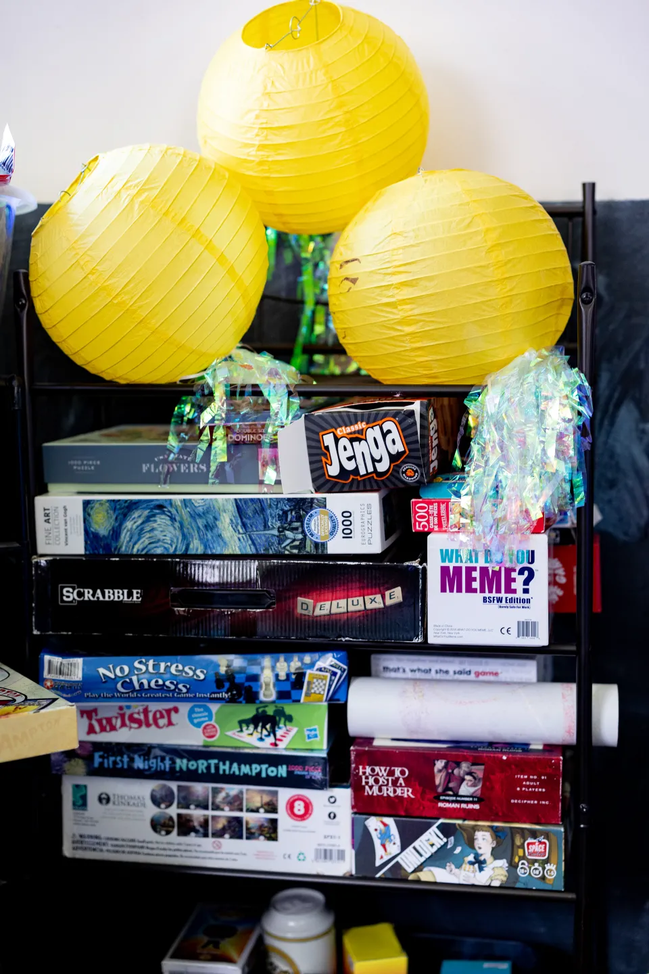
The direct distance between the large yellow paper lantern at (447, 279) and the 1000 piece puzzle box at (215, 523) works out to 0.35m.
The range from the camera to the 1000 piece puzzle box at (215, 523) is 1.43m.
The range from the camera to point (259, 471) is 1.42m.
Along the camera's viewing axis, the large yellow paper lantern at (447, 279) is 1.32m out.
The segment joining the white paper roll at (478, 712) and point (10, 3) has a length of 0.99m.
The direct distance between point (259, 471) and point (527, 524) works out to 0.28m.
